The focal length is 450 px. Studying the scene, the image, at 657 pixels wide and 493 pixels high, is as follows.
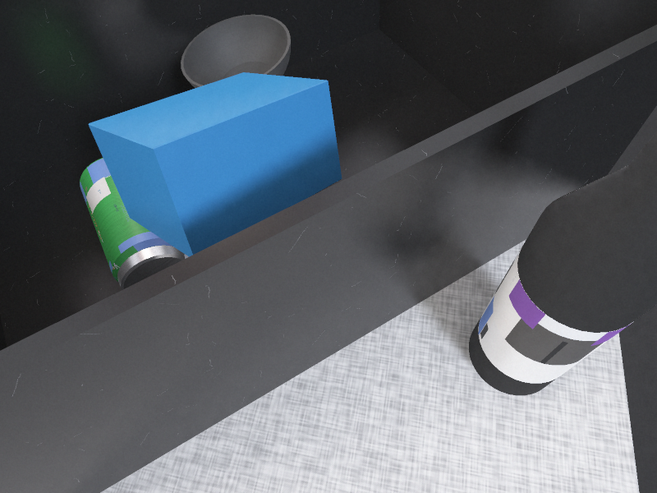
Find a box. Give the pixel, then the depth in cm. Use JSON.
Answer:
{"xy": [221, 155], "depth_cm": 28.9}

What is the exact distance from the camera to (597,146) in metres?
0.38

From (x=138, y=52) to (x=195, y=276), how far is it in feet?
1.34

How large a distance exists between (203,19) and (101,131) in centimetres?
28.1

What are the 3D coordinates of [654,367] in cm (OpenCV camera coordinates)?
(87.7, 32.5, 121.4)

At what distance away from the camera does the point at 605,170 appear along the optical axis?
43.8 centimetres

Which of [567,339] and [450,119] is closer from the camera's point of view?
[567,339]

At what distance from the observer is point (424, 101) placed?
584mm

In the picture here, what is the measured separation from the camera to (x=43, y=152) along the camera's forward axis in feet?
1.78

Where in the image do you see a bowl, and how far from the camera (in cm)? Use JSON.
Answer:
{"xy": [237, 49], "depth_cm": 53.8}

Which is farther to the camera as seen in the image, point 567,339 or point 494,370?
point 494,370

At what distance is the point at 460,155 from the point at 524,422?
0.25m

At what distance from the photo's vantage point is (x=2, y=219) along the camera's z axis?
0.52 meters

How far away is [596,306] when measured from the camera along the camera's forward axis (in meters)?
0.24

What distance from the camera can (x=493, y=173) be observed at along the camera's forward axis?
0.31 m

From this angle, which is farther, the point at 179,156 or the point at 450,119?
the point at 450,119

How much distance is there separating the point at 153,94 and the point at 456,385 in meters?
0.48

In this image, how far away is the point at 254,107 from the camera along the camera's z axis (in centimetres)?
29.8

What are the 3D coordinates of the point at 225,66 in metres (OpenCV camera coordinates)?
(-0.122, -0.214, 0.537)
